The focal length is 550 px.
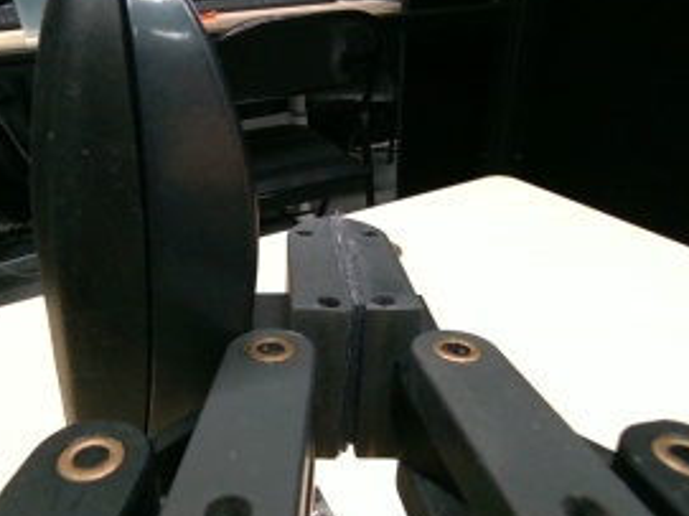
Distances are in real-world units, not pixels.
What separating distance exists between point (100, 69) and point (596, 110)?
1358mm

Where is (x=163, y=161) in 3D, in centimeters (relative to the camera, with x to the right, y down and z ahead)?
(-2.5, -1.3, 7.5)

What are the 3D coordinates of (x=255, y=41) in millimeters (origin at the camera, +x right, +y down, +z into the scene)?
(-174, -418, 1062)

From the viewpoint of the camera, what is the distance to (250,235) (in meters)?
0.083

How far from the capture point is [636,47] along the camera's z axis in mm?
1143

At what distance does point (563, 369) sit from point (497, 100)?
1166 millimetres

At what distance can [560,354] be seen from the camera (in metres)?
0.400

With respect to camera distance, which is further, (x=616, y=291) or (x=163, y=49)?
(x=616, y=291)

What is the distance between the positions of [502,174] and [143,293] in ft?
4.907

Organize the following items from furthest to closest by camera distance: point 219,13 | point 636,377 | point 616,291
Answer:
point 219,13
point 616,291
point 636,377

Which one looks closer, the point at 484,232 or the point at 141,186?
the point at 141,186

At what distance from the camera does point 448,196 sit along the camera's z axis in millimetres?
644

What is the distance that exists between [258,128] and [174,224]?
62.41 inches

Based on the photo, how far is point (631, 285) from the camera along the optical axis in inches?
18.94

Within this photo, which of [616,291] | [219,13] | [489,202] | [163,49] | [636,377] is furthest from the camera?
[219,13]

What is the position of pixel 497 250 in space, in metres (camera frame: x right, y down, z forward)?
(0.141, -0.007, 0.532)

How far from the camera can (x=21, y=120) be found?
1755 millimetres

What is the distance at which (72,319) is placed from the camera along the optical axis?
80mm

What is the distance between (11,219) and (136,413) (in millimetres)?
2139

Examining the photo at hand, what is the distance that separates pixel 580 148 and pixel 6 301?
5.262 feet

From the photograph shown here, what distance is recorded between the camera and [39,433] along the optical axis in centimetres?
32.3

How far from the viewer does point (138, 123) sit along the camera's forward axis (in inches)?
2.87

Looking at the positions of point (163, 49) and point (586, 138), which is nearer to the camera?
point (163, 49)
